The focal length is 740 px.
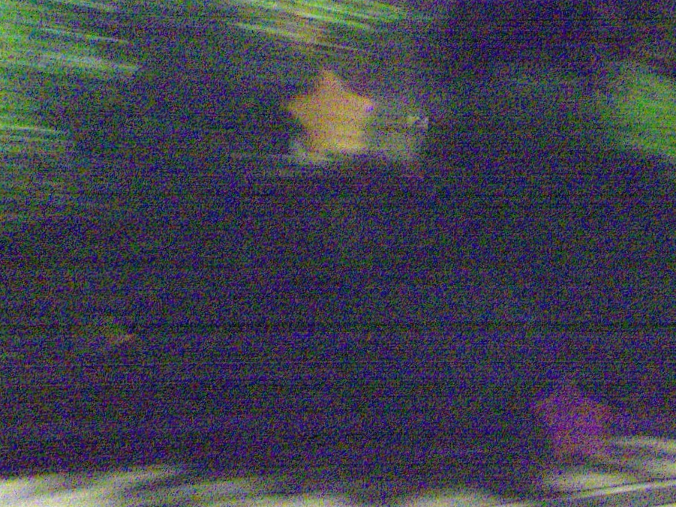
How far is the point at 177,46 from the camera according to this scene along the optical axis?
489cm

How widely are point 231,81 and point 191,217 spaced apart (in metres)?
0.96

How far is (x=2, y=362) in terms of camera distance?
5155mm

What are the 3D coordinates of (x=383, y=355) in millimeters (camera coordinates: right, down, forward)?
(382, 798, 6063)

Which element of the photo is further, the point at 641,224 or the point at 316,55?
the point at 641,224

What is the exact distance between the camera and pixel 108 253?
5.42 metres

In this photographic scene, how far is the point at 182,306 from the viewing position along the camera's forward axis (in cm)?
544

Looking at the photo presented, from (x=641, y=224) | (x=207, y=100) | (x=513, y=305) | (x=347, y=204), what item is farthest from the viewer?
(x=641, y=224)

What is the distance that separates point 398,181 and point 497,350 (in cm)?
167

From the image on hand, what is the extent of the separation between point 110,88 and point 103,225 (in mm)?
875

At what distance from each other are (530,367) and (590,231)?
52.9 inches

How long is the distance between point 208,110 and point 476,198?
7.76ft

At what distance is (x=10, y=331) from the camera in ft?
17.0

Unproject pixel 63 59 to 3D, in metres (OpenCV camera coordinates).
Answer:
(-1.58, -1.10, 4.75)

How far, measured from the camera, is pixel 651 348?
7.01m

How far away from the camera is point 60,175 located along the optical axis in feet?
17.1

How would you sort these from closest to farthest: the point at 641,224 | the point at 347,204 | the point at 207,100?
the point at 207,100 < the point at 347,204 < the point at 641,224

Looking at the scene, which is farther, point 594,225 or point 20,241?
point 594,225

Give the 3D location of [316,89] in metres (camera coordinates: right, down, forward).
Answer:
(-0.13, -1.13, 5.44)

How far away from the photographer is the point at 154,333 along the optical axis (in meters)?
5.42

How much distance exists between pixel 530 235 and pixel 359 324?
1740mm

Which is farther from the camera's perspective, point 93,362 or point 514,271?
point 514,271

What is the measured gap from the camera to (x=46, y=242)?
5309mm
